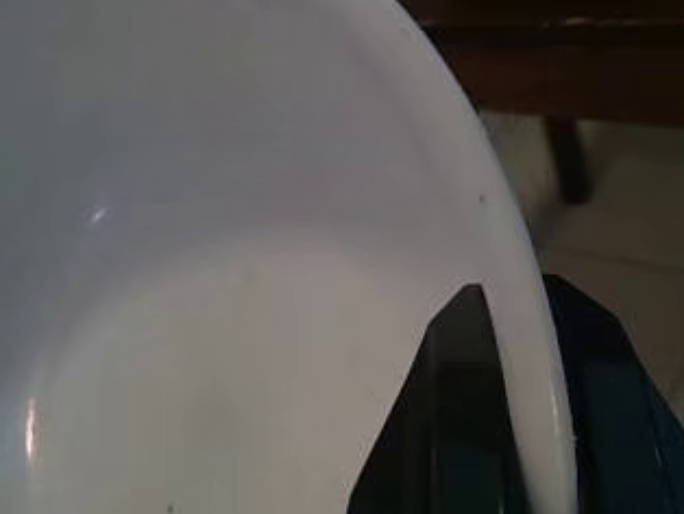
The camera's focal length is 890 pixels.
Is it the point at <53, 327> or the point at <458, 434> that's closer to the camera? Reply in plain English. Looking at the point at <53, 327> and the point at <458, 434>, what sits nearer the lens is the point at <458, 434>.
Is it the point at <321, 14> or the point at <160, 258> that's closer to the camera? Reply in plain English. Looking at the point at <321, 14> and the point at <160, 258>, what sits nearer the lens is the point at <321, 14>.
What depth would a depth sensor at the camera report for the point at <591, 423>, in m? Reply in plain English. The camera is separated from the point at <591, 423> by 0.073 m.
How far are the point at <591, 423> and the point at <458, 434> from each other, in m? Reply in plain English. The real-world distance between the point at <591, 423> and the point at <458, 434> is approximately 0.011 m.
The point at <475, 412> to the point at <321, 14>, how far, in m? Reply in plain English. The 3D distance between the point at <475, 412> and the point at <321, 14> comes to 0.043 m.
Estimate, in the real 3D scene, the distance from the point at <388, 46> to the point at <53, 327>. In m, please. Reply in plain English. Going straight from the point at <388, 46> to the point at <53, 327> covers 0.091 m.
